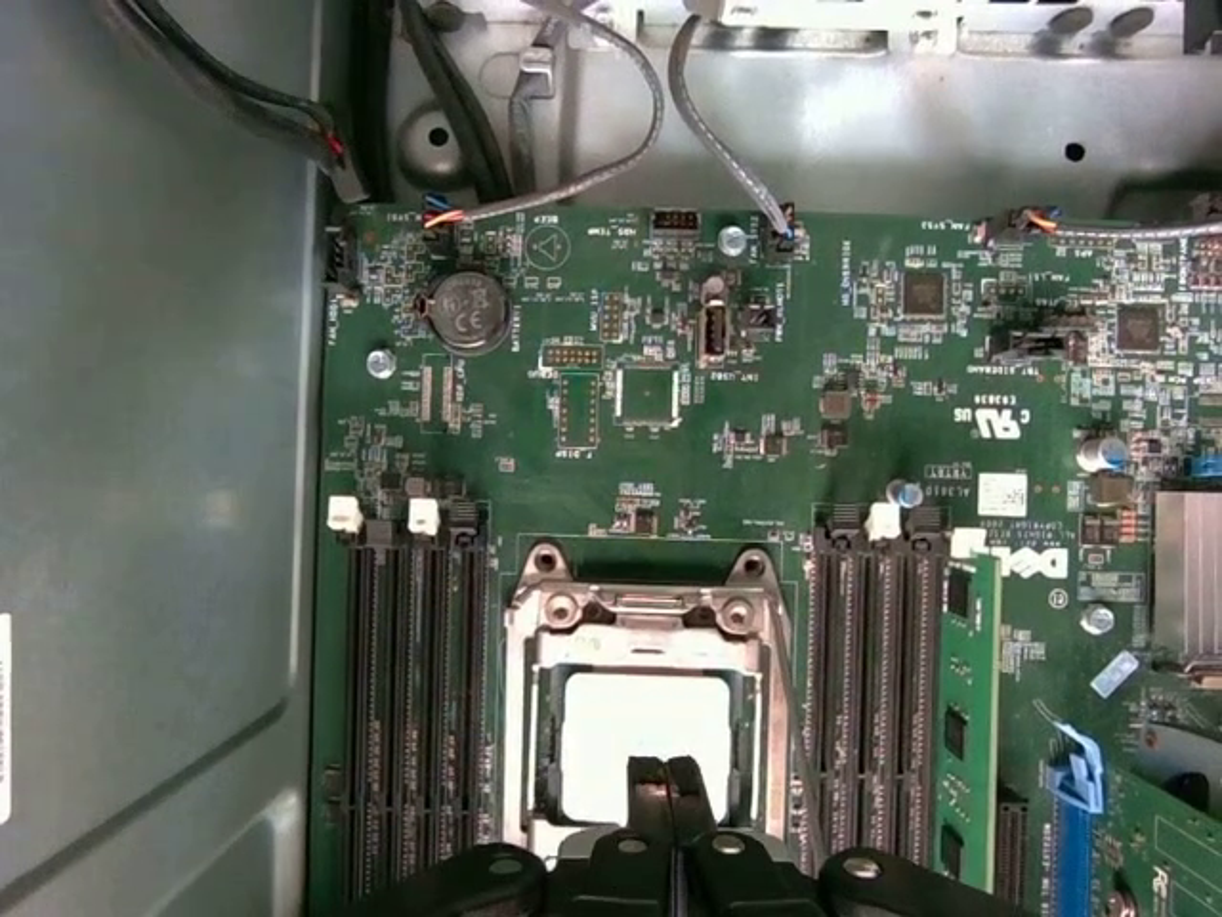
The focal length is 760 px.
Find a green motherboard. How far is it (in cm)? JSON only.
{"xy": [948, 419], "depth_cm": 20.3}
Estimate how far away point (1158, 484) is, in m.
0.201
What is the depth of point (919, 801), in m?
0.197
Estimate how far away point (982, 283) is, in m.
0.203
